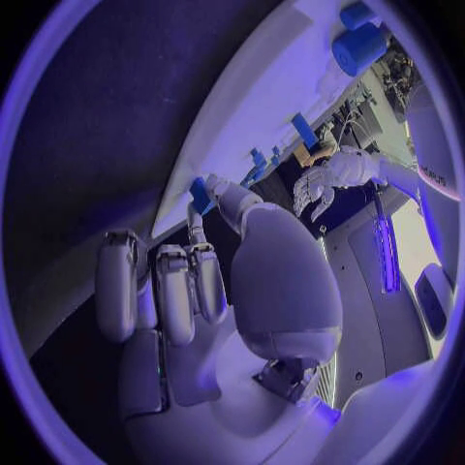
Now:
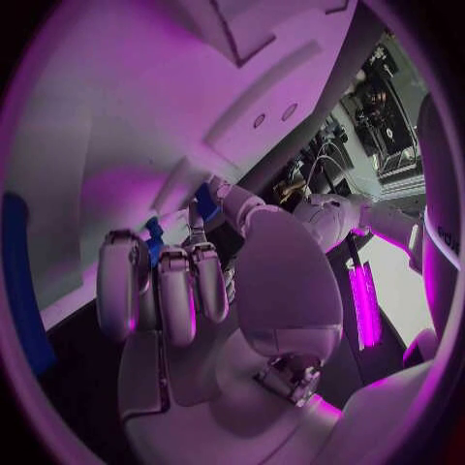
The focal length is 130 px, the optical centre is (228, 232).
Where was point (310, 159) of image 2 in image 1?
[341, 121]
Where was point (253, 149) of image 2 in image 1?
[313, 118]
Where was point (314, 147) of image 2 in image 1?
[343, 112]
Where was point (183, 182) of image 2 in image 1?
[295, 129]
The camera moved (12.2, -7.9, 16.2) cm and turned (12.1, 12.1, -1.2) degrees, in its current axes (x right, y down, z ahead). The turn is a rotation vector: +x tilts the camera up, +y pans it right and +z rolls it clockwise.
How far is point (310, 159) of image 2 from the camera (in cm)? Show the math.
Same point in image 1: (341, 121)
Lens distortion: too large to triangulate
Depth by eye ≈ 56.2 cm
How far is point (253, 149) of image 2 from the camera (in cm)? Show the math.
Same point in image 1: (313, 118)
Lens distortion: too large to triangulate
Depth by eye ≈ 14.6 cm
